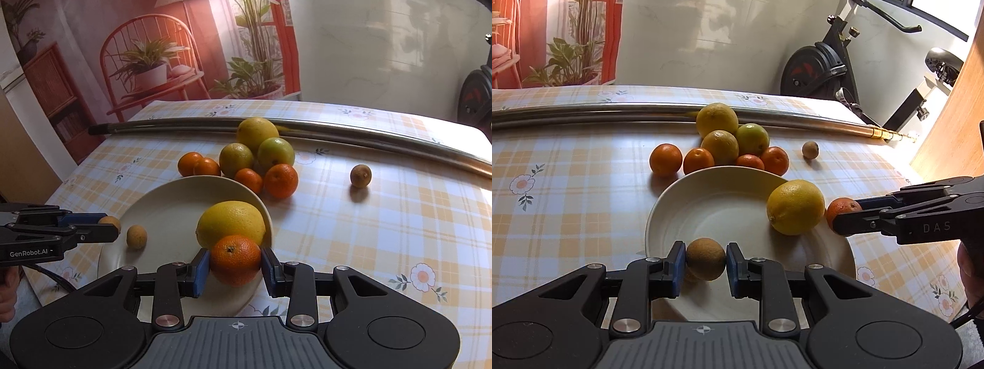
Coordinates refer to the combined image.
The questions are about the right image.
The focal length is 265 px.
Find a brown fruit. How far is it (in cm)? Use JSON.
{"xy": [706, 259], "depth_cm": 13.9}
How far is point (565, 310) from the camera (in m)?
0.061
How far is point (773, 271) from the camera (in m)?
0.096
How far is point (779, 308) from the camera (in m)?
0.068
